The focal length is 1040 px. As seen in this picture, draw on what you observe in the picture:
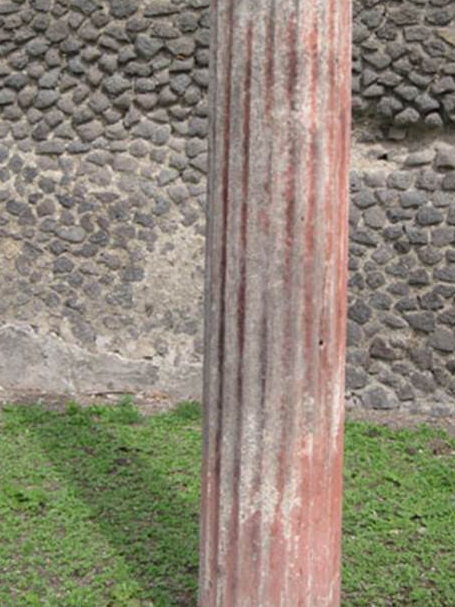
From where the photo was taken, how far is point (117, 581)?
4.13 metres

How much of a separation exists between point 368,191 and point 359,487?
2263 millimetres

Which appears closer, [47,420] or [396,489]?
[396,489]

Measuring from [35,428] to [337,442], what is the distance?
11.4ft

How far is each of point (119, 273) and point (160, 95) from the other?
125cm

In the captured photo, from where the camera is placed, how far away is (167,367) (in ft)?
23.3

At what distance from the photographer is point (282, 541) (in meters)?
3.15

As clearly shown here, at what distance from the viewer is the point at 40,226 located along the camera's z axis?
23.9ft

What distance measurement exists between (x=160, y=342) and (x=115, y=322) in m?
0.35

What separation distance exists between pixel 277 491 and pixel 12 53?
16.3ft

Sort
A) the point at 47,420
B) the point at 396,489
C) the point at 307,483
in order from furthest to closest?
the point at 47,420
the point at 396,489
the point at 307,483

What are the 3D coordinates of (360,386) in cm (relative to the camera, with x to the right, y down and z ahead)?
(88, 55, 688)

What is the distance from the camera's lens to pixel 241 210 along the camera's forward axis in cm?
309

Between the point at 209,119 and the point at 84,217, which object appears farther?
the point at 84,217

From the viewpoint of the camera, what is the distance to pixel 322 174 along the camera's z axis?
10.1 feet

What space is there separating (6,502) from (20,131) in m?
3.15

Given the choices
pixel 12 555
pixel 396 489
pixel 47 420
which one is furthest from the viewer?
pixel 47 420

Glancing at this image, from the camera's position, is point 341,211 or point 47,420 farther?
point 47,420

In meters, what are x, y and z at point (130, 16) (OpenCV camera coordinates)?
(-0.66, -1.95, 7.00)

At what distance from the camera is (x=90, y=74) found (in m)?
7.10

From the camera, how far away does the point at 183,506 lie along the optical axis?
16.5 ft

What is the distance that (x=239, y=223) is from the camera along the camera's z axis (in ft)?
10.2

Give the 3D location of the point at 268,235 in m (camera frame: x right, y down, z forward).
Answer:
(0.12, -0.20, 3.07)
